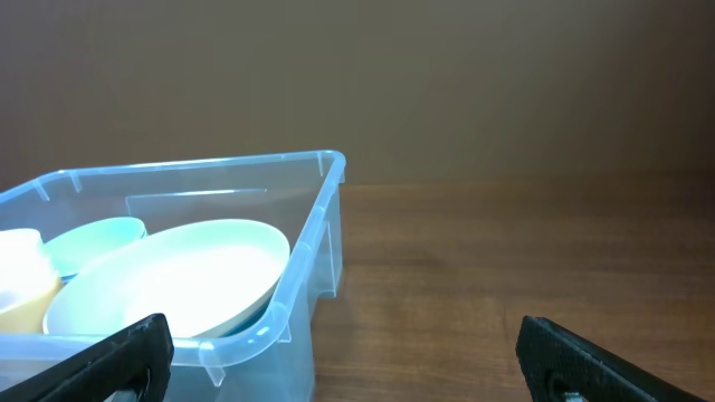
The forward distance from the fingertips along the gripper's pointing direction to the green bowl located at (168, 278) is 24.1 centimeters.
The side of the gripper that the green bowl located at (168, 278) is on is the left.
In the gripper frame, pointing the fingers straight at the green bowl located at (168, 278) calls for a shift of 20.0 centimeters to the left and 16.5 centimeters down.
